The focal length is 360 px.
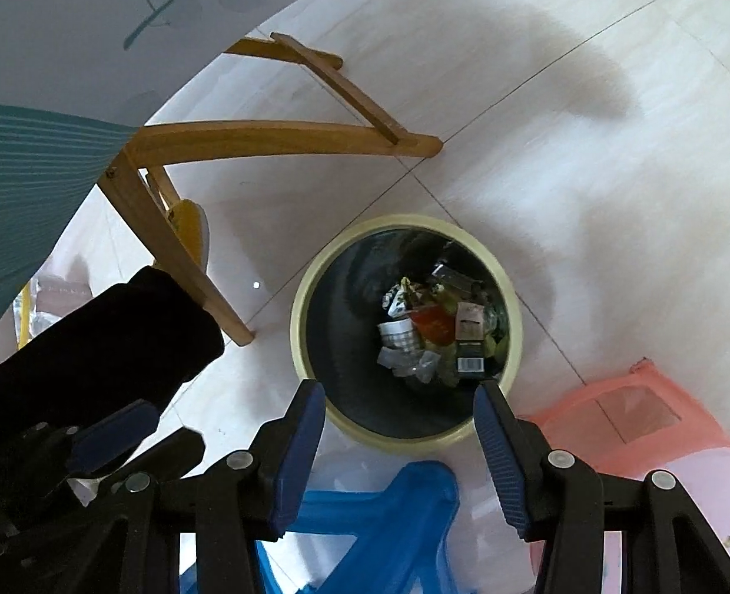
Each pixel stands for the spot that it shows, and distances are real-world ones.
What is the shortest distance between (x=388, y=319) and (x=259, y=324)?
0.344 m

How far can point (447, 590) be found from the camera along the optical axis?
1.490ft

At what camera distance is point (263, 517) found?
0.211 ft

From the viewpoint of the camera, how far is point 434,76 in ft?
2.206

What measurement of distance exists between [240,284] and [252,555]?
815 millimetres

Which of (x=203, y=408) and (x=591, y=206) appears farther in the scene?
(x=203, y=408)

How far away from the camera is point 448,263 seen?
1.888ft

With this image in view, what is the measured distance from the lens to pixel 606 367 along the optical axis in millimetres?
540

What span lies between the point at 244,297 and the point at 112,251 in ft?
2.405

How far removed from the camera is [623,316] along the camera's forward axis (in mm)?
532

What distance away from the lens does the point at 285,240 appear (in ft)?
2.562

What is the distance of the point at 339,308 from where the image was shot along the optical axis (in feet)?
1.692

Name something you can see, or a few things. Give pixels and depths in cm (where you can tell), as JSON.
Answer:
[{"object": "pink stool", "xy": [641, 434]}, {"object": "carton", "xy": [469, 337], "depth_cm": 55.1}]

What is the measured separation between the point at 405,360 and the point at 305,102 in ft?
2.139

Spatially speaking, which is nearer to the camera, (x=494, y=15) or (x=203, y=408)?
(x=494, y=15)

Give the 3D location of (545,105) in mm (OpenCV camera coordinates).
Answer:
(355, -390, 588)

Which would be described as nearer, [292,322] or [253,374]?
[292,322]

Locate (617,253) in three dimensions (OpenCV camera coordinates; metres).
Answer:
(0.457, -0.080, 0.539)
